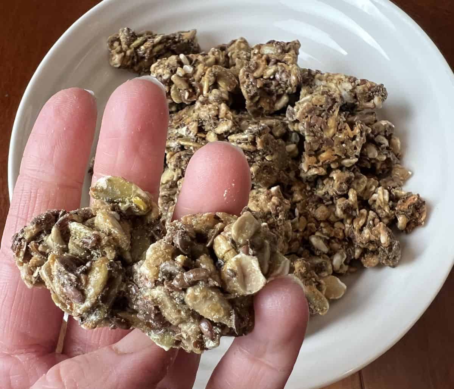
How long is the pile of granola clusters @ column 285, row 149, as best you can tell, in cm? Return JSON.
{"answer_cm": 12.5}
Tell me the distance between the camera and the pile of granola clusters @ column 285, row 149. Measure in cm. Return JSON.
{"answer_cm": 24.0}
